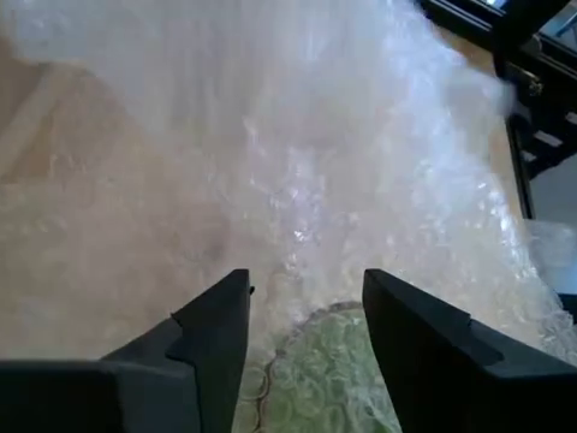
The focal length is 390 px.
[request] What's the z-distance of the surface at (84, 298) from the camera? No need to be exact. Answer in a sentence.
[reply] The surface at (84, 298) appears at a camera distance of 8 in.
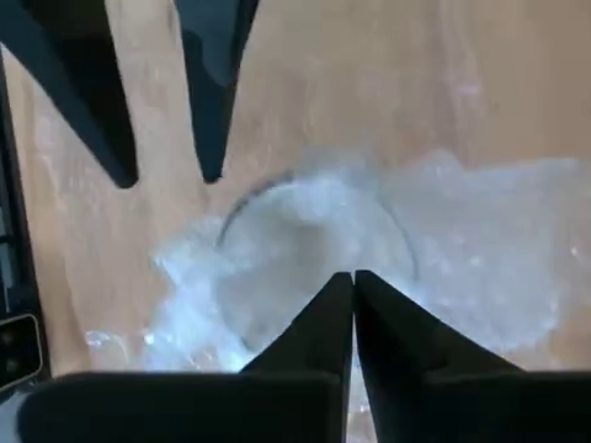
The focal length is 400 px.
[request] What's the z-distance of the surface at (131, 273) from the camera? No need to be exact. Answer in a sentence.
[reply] The surface at (131, 273) appears at a camera distance of 11 in.
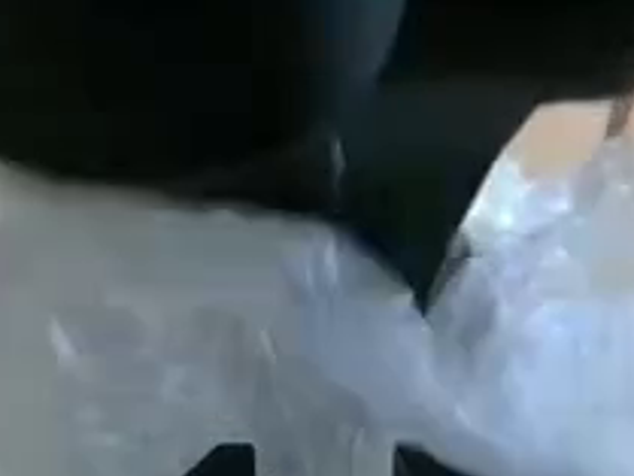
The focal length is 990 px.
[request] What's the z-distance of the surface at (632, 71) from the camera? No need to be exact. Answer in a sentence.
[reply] The surface at (632, 71) appears at a camera distance of 4 in.
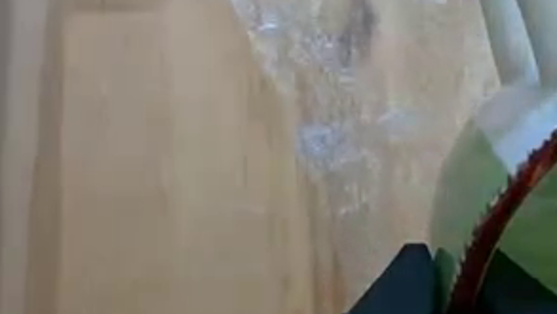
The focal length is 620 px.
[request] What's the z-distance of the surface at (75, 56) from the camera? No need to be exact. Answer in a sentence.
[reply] The surface at (75, 56) appears at a camera distance of 11 in.
